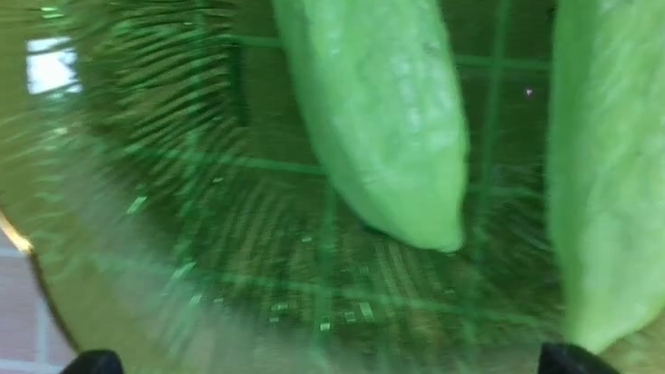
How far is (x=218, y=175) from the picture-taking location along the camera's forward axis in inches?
10.73

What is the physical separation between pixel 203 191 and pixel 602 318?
5.10 inches

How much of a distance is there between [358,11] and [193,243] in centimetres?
10.1

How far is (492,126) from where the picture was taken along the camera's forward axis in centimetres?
26.1

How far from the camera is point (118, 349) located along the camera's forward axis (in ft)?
0.83

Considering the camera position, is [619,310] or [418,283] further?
[418,283]

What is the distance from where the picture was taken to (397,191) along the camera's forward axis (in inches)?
8.95

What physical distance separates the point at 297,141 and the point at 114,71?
0.208ft

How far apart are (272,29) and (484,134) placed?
75 mm

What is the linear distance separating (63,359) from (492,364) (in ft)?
0.48

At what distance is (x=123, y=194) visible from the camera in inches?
10.59

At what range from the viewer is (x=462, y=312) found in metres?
0.27

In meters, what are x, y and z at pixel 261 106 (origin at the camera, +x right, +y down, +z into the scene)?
(-0.023, -0.026, 0.269)

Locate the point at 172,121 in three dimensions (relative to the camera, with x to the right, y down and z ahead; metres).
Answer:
(-0.053, -0.022, 0.271)

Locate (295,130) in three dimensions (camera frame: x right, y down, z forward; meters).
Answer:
(-0.012, -0.019, 0.268)

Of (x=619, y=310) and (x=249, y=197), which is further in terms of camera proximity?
(x=249, y=197)

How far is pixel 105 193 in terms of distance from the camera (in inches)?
10.48

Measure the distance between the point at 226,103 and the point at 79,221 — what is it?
61 millimetres

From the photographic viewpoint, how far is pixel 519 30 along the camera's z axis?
0.26 meters

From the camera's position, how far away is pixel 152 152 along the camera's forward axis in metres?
0.27

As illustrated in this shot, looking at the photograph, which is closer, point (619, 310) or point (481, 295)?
point (619, 310)
